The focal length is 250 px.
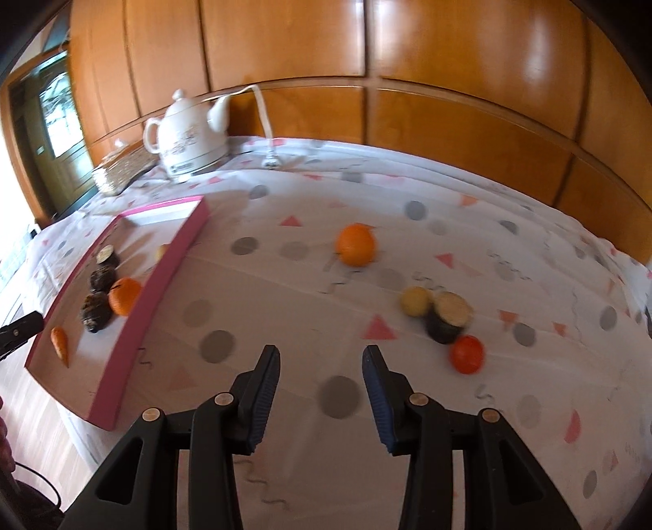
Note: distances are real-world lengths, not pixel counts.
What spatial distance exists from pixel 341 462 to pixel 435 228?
0.879 feet

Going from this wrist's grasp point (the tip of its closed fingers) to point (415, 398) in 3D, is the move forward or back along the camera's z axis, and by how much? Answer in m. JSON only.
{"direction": "back", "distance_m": 0.057}

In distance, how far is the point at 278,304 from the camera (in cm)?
21.1

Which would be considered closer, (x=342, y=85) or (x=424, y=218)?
(x=424, y=218)

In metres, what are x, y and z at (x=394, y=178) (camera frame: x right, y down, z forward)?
(0.097, -0.139, 0.299)

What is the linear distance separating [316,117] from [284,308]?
385 millimetres

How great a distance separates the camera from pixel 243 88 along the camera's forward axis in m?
0.394

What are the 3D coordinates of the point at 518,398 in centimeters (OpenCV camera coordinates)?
(16.1, 9.3, 14.0)

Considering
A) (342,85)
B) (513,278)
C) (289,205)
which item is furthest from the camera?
(342,85)

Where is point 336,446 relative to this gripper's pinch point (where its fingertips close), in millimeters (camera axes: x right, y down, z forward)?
(9, 65, 5)

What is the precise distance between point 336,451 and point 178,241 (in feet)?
0.815

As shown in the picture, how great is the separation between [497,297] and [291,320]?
20.4 cm

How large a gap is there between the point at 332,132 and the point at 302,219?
245mm

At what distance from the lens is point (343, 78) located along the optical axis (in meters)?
0.326

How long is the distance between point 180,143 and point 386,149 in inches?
15.06

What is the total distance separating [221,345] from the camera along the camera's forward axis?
184 mm

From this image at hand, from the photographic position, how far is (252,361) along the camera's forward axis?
0.577 feet

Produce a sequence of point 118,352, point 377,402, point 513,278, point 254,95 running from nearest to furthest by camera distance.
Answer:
point 377,402 → point 118,352 → point 513,278 → point 254,95

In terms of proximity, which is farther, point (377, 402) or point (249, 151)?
point (249, 151)

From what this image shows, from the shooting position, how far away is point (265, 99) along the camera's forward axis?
0.399 m

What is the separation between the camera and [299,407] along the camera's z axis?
0.502 ft

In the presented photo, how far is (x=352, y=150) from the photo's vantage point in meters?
0.399

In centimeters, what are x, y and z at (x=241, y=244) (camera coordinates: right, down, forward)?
(-8.6, -4.4, 26.3)

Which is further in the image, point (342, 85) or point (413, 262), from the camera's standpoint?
point (342, 85)

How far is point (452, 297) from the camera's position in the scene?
0.183 meters

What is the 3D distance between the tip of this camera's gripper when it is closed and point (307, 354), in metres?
0.054

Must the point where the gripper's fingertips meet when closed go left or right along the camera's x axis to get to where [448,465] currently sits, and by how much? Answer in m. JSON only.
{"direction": "right", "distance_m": 0.030}
